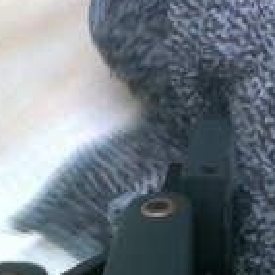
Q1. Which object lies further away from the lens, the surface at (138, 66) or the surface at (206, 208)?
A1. The surface at (138, 66)

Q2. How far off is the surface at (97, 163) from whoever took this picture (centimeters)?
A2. 10.6 cm

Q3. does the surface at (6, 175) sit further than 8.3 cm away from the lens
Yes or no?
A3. Yes

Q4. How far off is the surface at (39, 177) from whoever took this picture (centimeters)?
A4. 13.8 cm

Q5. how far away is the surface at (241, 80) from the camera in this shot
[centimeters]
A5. 8.7 cm

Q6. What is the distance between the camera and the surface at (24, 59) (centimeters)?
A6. 15.1 cm

